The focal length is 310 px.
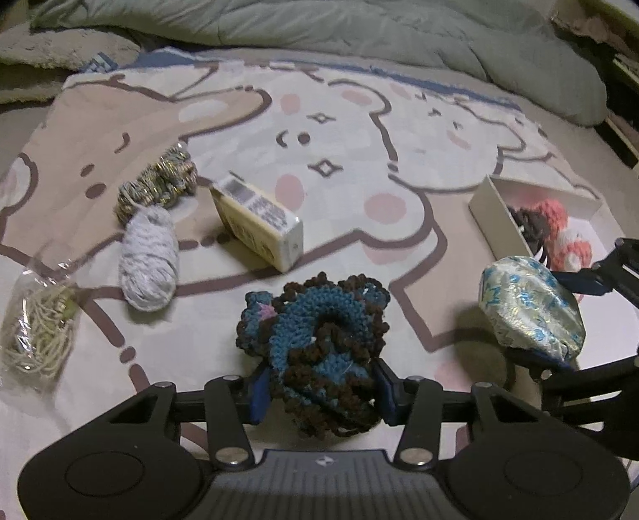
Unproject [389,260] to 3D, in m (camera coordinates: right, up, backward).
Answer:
(0.061, 0.000, -0.270)

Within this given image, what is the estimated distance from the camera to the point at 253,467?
56 mm

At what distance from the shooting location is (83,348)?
0.180 m

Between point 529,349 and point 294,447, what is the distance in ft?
0.553

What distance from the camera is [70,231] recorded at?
0.760 ft

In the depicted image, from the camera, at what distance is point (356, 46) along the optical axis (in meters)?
0.586

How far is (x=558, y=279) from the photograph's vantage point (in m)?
0.181

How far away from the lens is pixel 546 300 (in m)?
0.175

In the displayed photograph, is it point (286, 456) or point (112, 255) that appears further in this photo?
point (112, 255)

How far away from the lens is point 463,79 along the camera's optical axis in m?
0.650

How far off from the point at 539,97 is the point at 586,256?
78.8 centimetres

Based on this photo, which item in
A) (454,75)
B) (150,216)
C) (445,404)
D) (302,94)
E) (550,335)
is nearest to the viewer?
(445,404)

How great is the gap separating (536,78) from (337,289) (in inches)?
41.89

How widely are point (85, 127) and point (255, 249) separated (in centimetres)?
32.8

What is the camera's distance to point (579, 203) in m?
0.370

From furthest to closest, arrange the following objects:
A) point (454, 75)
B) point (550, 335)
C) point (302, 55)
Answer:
1. point (454, 75)
2. point (302, 55)
3. point (550, 335)

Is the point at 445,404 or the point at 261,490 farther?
the point at 445,404

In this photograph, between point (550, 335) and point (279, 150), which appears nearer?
point (550, 335)

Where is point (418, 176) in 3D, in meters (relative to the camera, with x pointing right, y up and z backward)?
(0.117, 0.101, -0.351)

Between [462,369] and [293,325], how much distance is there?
16.3 centimetres

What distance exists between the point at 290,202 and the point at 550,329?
0.243m

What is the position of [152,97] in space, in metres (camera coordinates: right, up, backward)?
(-0.241, 0.244, -0.365)

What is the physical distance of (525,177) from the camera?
41.9cm
